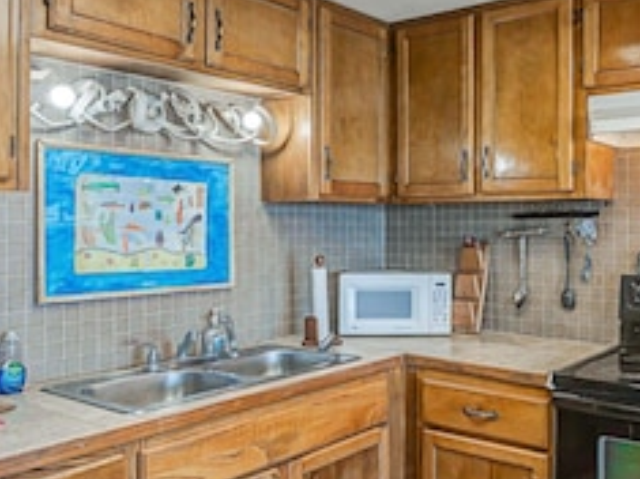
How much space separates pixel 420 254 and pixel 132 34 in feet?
5.17

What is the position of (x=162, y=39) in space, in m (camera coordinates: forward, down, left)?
(2.19, -0.59, 0.43)

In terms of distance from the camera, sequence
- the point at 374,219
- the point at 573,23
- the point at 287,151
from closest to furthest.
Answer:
the point at 573,23 → the point at 287,151 → the point at 374,219

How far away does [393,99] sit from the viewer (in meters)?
2.94

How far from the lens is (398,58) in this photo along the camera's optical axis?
290 centimetres

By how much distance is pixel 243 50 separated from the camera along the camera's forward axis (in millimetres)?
2396

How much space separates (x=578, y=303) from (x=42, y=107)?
1.92 meters

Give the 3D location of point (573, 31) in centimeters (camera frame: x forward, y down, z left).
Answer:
(233, -73, -89)

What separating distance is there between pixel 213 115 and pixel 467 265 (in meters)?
1.16

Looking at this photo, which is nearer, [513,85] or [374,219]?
[513,85]

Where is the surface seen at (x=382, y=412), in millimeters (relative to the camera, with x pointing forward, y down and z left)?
(2427, 570, -232)

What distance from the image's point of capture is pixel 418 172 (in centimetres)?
284

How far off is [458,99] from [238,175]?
877 mm

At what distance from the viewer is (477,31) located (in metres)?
2.61

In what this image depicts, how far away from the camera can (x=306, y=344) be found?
274 centimetres

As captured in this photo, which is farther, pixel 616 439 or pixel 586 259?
pixel 586 259

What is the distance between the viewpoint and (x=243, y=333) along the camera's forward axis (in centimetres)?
282

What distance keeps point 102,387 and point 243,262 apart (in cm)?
70

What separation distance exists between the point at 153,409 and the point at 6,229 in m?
0.73

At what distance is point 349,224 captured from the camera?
10.5ft

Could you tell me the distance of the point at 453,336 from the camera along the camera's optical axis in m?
2.82

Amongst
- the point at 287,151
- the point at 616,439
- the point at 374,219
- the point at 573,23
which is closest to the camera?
the point at 616,439

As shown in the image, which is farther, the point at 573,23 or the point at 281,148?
the point at 281,148
